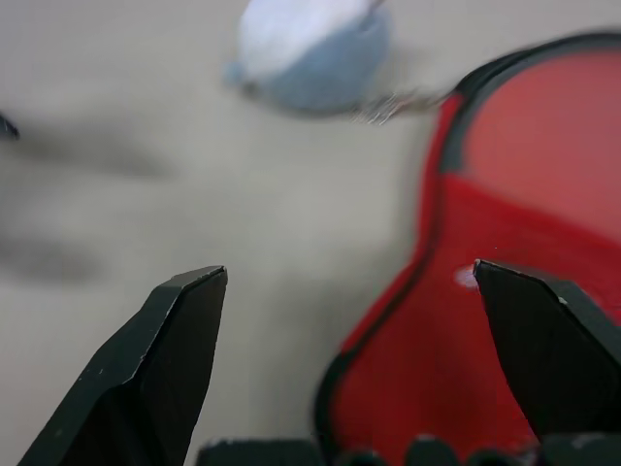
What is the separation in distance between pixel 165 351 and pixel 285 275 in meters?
0.088

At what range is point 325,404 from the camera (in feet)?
0.383

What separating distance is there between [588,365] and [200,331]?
2.83 inches

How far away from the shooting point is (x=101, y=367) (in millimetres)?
59

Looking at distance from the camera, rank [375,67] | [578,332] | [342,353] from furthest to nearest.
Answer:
[375,67] > [342,353] > [578,332]

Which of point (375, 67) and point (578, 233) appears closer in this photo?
point (578, 233)

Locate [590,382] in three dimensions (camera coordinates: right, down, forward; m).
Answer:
(0.047, 0.025, 0.062)

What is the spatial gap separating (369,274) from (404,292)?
0.058 feet

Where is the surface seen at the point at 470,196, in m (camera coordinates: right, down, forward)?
(0.066, -0.014, 0.152)

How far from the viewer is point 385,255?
6.04 inches

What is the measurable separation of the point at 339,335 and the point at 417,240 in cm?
5.2

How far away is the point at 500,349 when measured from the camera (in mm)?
90

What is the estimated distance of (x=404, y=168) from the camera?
0.181 metres

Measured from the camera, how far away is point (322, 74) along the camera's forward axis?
17.8 cm

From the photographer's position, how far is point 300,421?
0.113m

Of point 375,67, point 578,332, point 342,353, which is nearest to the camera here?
point 578,332

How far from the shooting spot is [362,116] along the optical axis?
20.5 centimetres

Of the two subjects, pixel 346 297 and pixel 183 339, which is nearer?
pixel 183 339

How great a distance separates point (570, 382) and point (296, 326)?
8.5cm

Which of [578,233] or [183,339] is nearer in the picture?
[183,339]

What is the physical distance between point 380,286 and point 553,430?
0.257ft

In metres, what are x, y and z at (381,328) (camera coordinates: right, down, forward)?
(0.026, 0.033, 0.128)

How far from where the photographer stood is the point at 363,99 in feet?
0.700
